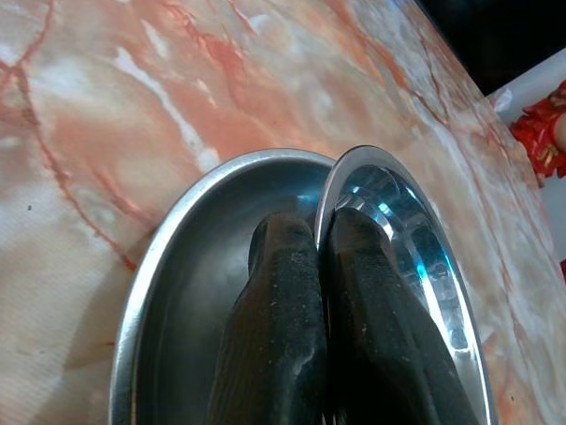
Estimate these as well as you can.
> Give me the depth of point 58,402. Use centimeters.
10.3 cm
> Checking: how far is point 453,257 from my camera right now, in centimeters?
19.5 cm
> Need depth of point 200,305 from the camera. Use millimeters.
135 mm
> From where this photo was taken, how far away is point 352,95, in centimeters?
31.8 cm
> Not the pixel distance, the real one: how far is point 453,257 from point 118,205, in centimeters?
16.2 cm
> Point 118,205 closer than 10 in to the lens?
Yes
